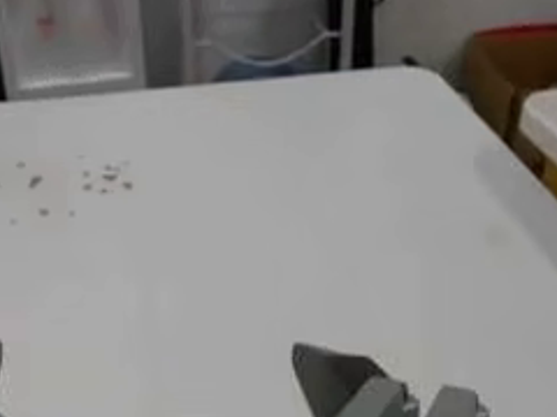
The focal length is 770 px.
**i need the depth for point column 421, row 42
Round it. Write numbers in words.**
eighty inches

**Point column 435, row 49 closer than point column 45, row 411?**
no

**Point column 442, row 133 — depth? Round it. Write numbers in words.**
twenty-four inches

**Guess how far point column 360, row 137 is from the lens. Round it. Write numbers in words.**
twenty-four inches

